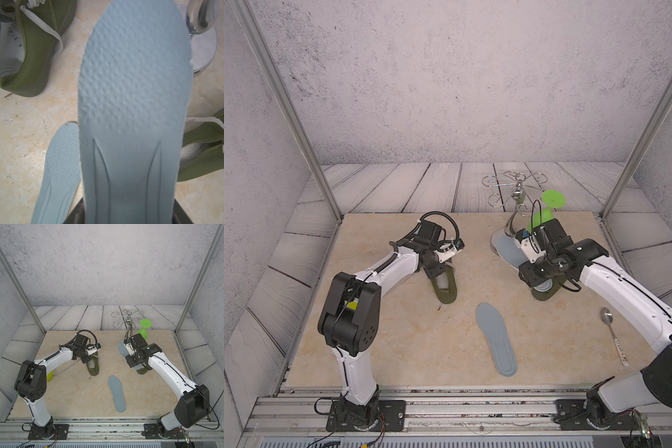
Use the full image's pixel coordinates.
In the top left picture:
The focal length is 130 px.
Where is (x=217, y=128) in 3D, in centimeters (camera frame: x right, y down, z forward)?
(18.2, 2.7, 19.4)

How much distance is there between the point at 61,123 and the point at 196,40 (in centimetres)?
33.1

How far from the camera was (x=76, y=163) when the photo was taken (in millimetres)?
273

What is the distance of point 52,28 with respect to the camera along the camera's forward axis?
25.2 cm

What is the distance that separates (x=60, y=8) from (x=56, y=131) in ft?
0.748

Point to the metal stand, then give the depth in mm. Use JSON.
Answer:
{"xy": [203, 48], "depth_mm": 245}

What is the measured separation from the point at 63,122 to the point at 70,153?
0.065 meters

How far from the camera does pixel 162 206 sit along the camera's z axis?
0.199 feet

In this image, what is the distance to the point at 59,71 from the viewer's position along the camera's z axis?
0.974 feet

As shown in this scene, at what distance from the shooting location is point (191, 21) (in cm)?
19.3

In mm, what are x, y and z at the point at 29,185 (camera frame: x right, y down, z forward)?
(-172, 144, 283)

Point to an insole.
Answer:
(133,87)

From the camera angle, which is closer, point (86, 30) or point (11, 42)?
point (11, 42)

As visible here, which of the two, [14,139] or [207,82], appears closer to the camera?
[207,82]

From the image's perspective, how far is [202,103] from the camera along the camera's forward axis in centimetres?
25.8

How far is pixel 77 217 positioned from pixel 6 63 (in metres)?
0.290

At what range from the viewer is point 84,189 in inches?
2.60

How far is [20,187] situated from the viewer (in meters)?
0.285

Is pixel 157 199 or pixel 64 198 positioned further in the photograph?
pixel 64 198
